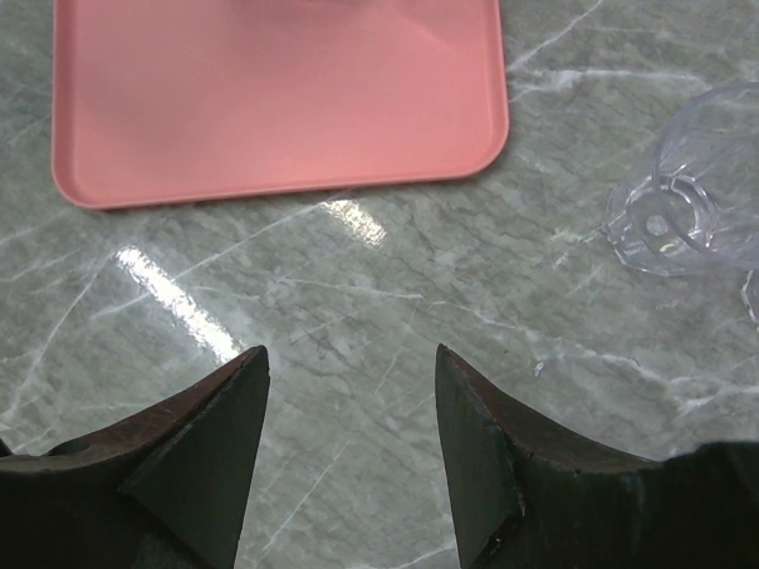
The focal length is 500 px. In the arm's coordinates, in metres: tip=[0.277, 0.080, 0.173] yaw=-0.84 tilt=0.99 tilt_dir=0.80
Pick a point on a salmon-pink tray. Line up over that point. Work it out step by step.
Salmon-pink tray: pixel (199, 99)
Spot straight below the gripper: (389, 357)
Gap right in the picture: about -0.130 m
Gap up in the picture: about 0.177 m
Picture right, in the arm's axes = (cos(yaw), sin(yaw)) = (cos(-0.84), sin(-0.84)) = (0.667, -0.745)
Picture up, in the arm's axes = (-sin(yaw), cos(yaw)) = (0.745, 0.667)
Move = gap right * picture right + gap up * picture up = -0.130 * (0.667, -0.745) + 0.177 * (0.745, 0.667) = (0.045, 0.215) m
Goal = tip + move = (0.277, 0.080) + (0.045, 0.215) = (0.322, 0.295) m
Distance to move = sqrt(0.045^2 + 0.215^2) = 0.220 m
Lined up before moving (within 0.02 m)? 0.220 >= 0.02, so no
